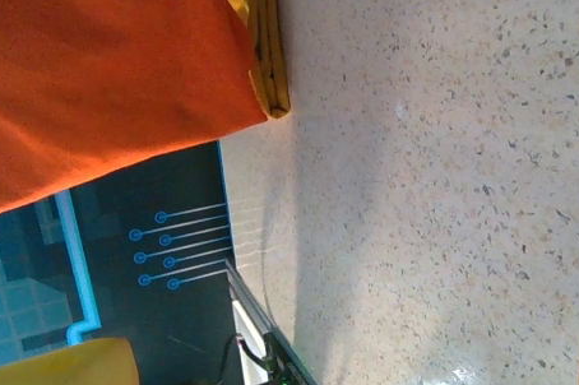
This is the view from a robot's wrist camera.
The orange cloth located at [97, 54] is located 31.1 centimeters from the end effector's fingertips.
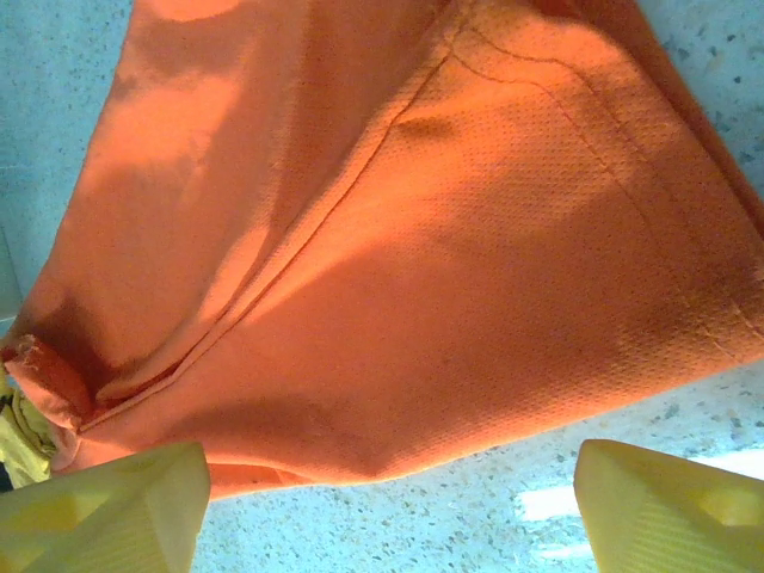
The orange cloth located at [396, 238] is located 7.2 centimeters from the end effector's fingertips.
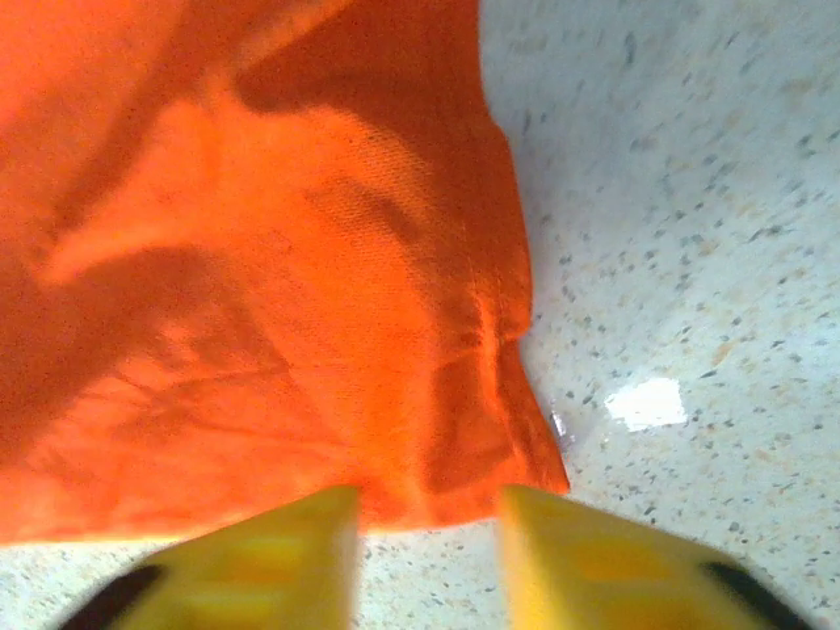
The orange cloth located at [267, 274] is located 10.1 centimeters from the end effector's fingertips.
